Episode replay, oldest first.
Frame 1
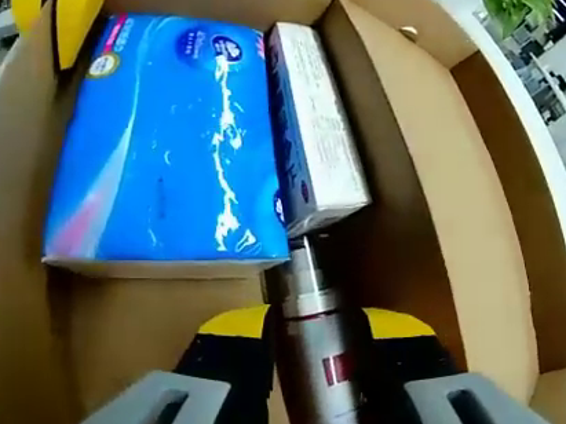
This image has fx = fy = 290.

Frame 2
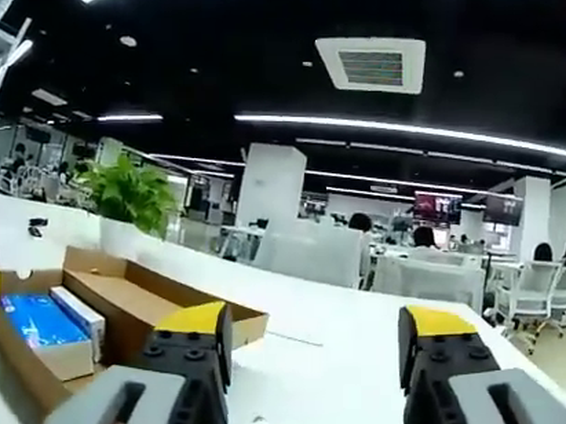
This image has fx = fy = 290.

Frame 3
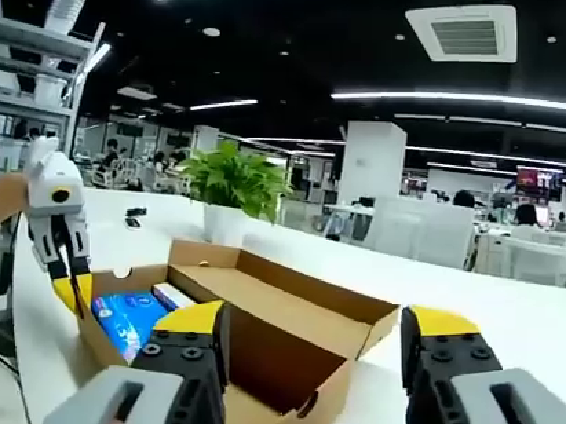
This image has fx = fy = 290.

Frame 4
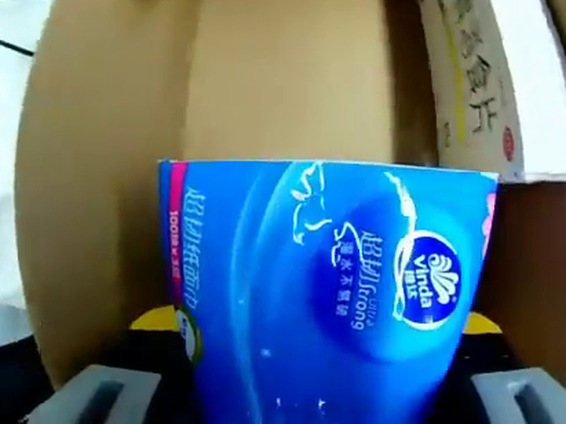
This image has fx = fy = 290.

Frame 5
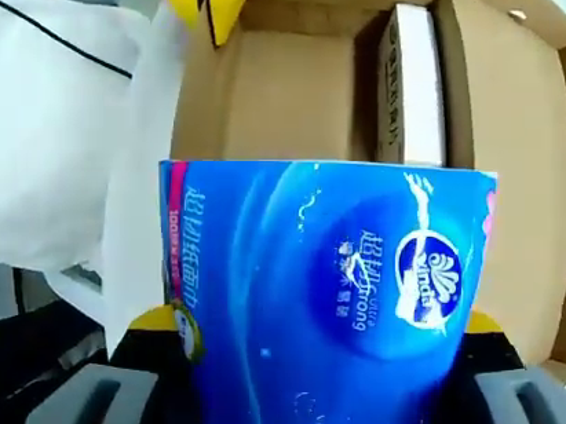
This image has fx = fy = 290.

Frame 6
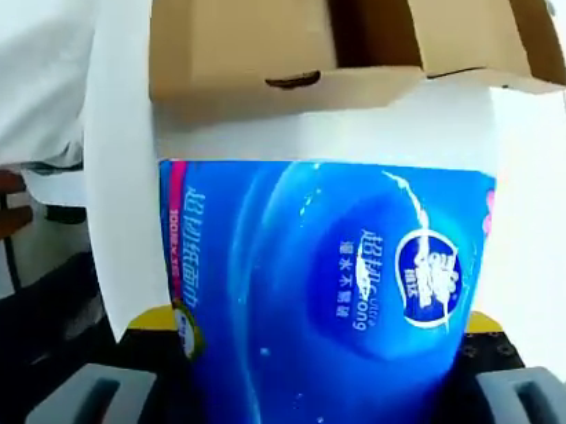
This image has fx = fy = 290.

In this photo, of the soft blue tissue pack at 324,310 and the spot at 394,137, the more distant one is the spot at 394,137.
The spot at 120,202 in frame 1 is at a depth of 9 centimetres.
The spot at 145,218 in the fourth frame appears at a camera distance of 11 centimetres.
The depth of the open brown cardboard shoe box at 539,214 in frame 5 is 14 centimetres.
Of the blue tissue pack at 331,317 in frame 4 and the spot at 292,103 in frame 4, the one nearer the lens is the blue tissue pack at 331,317 in frame 4.
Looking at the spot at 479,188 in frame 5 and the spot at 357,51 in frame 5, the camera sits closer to the spot at 479,188 in frame 5.
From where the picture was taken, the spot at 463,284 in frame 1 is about 10 centimetres away.
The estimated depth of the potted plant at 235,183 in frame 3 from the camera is 87 centimetres.
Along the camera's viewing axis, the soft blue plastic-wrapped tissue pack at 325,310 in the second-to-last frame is 6 centimetres out.
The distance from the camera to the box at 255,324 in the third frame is 30 centimetres.
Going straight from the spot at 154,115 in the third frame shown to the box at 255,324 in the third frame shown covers 595 centimetres.
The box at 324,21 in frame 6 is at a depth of 21 centimetres.
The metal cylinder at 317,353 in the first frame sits 12 centimetres from the camera.
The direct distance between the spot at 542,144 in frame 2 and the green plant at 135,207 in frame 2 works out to 485 centimetres.
